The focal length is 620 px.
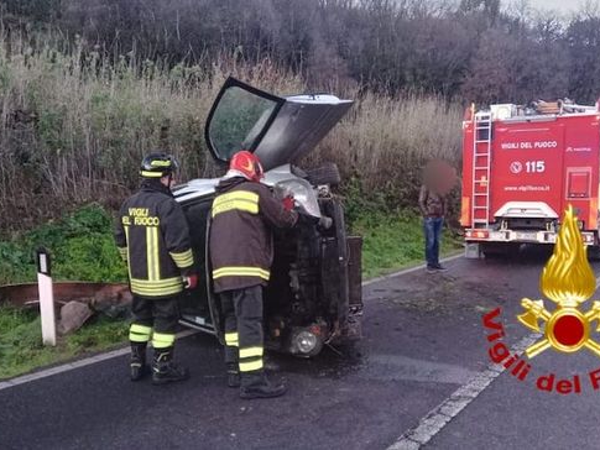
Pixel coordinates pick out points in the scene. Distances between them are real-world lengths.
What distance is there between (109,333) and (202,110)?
21.0 feet

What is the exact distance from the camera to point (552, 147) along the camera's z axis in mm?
10605

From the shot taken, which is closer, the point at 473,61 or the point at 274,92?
the point at 274,92

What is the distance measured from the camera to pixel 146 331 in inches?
192

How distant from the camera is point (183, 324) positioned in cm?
587

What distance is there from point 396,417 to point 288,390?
3.01ft

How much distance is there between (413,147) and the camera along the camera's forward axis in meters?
17.2

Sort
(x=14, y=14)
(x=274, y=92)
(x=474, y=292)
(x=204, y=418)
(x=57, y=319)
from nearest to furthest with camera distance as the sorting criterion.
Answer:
(x=204, y=418), (x=57, y=319), (x=474, y=292), (x=274, y=92), (x=14, y=14)

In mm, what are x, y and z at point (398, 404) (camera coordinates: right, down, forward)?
(676, 1228, 4208)

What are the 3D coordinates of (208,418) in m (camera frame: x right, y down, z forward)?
(-0.60, 1.26, 4.05)

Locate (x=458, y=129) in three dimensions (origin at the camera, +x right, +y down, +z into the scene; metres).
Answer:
(4.84, -2.93, 18.81)

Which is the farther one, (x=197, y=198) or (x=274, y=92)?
(x=274, y=92)

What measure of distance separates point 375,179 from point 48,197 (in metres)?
8.67

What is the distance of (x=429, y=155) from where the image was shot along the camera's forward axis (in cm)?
1764

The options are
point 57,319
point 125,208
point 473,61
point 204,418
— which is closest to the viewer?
point 204,418

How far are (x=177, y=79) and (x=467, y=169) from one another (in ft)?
18.8

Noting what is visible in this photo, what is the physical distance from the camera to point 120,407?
427cm

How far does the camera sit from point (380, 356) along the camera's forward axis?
212 inches

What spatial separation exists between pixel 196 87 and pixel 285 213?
8.31 m

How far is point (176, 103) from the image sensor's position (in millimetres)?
11368

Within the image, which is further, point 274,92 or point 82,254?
point 274,92

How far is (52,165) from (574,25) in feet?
176

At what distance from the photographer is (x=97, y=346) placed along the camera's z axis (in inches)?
225
